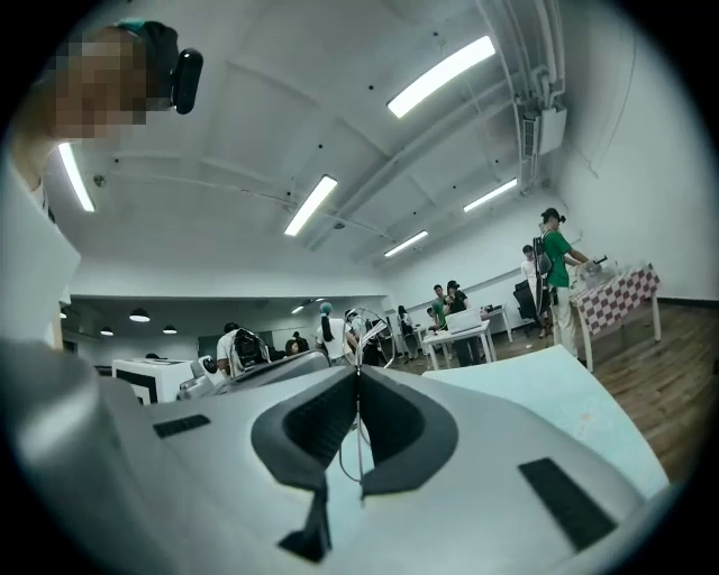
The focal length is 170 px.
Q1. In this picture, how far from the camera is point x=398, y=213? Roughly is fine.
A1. 3.7 meters

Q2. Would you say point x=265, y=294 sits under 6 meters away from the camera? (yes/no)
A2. yes

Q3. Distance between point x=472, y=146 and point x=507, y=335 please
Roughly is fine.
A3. 3.9 meters

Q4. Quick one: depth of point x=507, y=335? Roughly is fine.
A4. 3.0 meters

